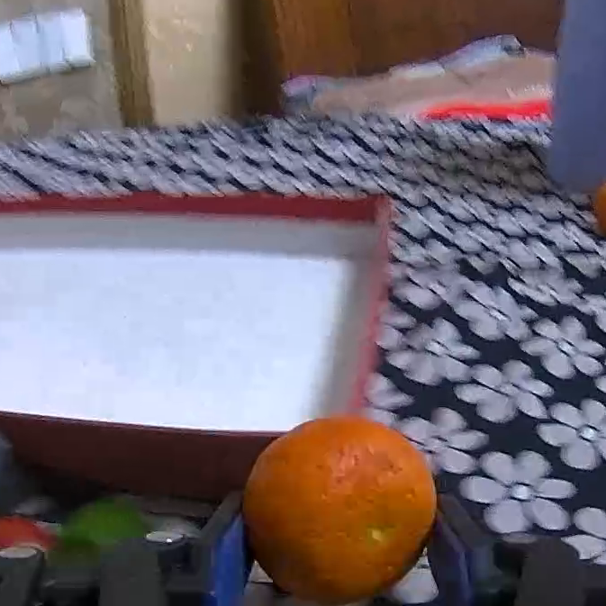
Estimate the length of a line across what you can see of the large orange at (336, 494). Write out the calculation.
Real size ≈ 3.8 cm
Opposite edges: (320, 418), (361, 602)
Size in the image = √((361 - 320)² + (602 - 418)²) = 189 px
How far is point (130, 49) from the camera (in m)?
1.083
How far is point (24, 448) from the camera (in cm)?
20.7
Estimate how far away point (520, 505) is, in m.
0.210
